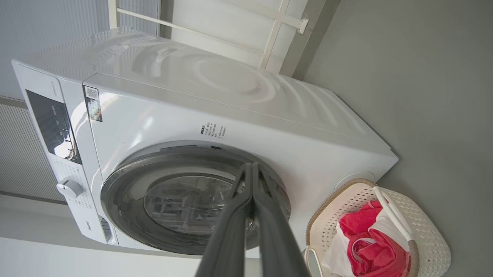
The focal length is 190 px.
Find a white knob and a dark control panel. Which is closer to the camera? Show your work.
White knob: at (69, 188), depth ≈ 48.2 cm
Dark control panel: at (52, 125), depth ≈ 39.5 cm
Compare the depths: 39.5 < 48.2
Closer to the camera: dark control panel
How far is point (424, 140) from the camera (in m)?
0.449
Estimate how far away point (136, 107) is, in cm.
35.8
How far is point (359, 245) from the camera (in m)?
0.463
